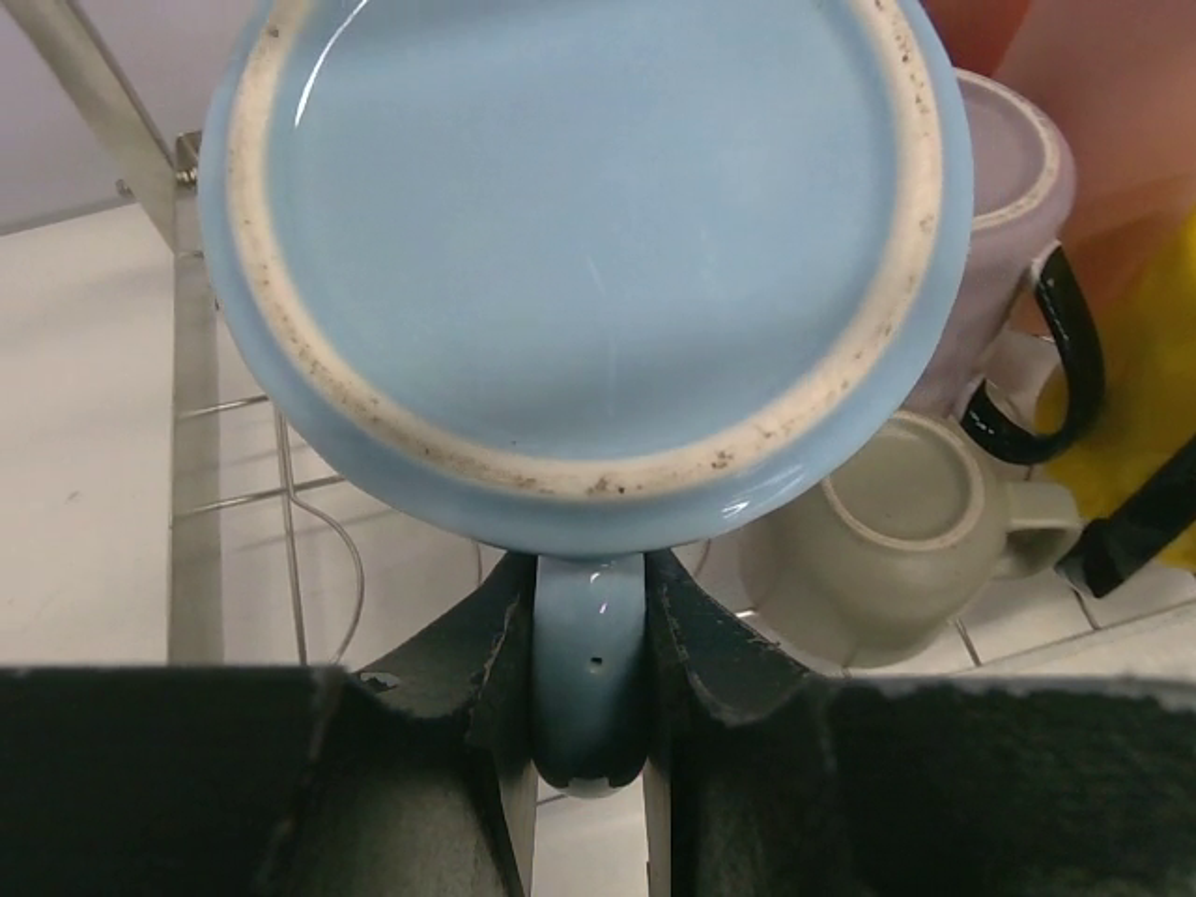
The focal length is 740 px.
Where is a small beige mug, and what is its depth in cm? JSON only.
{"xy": [856, 570], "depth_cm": 18.0}
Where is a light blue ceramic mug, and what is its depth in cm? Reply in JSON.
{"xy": [583, 271], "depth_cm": 8.6}
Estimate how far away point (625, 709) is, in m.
0.099
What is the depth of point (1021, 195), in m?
0.185
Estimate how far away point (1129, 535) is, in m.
0.183
